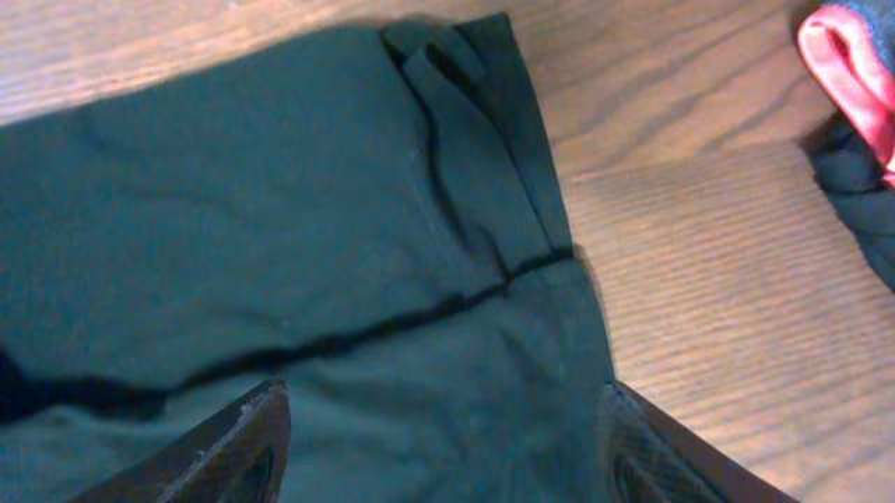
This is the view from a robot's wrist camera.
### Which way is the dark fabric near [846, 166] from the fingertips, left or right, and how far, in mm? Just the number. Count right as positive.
178

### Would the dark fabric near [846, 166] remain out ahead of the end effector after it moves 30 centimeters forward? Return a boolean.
false

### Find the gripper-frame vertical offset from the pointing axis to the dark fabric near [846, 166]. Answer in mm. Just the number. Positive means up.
22

